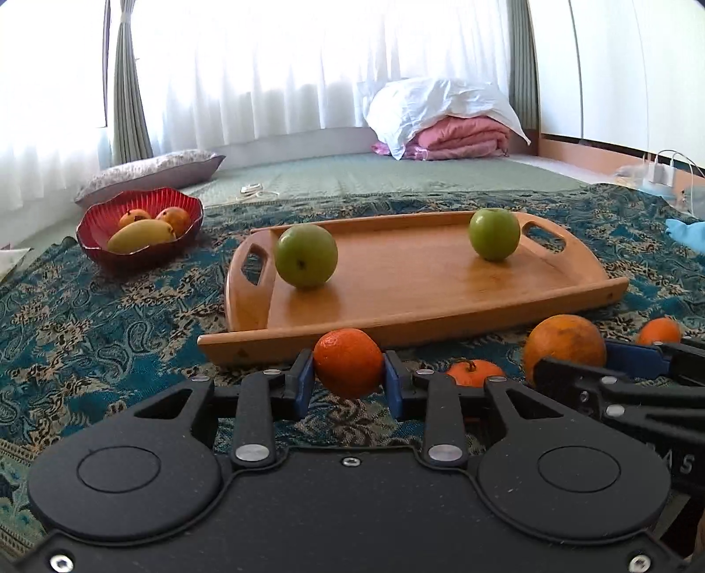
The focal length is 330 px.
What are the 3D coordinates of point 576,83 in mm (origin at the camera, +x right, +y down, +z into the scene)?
(1038, -894, 1042)

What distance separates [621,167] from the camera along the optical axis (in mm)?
935

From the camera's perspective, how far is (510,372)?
0.624ft

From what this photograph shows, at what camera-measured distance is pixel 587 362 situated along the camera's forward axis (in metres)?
0.13

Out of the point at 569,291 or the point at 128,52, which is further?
the point at 128,52

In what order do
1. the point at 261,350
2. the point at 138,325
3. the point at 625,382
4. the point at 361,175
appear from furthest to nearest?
the point at 361,175
the point at 138,325
the point at 261,350
the point at 625,382

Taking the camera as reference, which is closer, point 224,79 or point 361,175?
point 361,175

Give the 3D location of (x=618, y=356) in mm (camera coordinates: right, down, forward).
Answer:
(149, 44, 134)

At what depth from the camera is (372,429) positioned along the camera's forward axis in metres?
0.16

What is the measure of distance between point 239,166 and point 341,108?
60.6 cm

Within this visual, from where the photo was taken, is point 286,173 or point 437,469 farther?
point 286,173

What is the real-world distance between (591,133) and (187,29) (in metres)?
2.04

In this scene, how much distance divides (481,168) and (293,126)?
0.98 meters

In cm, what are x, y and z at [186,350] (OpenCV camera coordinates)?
(-12.6, 5.6, 22.6)

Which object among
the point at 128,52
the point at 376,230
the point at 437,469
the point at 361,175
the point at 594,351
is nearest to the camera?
the point at 437,469

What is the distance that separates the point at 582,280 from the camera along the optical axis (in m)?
0.27

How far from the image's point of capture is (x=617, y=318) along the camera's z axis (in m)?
0.22

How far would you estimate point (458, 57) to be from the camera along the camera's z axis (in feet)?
4.75

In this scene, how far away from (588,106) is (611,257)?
1244mm

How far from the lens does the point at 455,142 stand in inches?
49.71

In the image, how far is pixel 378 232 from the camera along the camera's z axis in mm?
430

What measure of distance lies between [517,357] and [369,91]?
5.261 feet

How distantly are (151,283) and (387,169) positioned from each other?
936 mm
